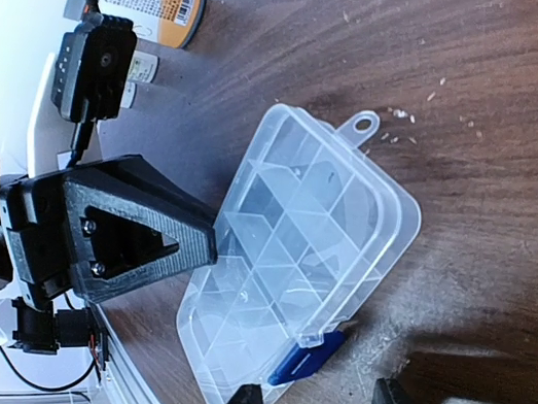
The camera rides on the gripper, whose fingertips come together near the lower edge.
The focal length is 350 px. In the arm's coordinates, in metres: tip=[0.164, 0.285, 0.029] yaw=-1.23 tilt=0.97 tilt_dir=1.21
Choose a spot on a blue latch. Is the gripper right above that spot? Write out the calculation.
Blue latch: at (303, 362)
Going straight down, the gripper lands at: (362, 381)
Error right in the image ≈ -0.014 m
Error up in the image ≈ 0.007 m
Image right, in the arm's axes = (cos(yaw), sin(yaw)) = (cos(-1.23), sin(-1.23)) = (0.334, -0.942)
Image up, in the arm's axes = (-sin(yaw), cos(yaw)) = (0.942, 0.334)
Move = error right × image right + error up × image up = -0.014 × (0.334, -0.942) + 0.007 × (0.942, 0.334) = (0.002, 0.016) m
Target = tip + move = (0.164, 0.285) + (0.002, 0.016) = (0.166, 0.301) m
Distance to move = √(0.002² + 0.016²) = 0.016 m
Lined up (within 0.02 m)? 0.016 < 0.02, so yes
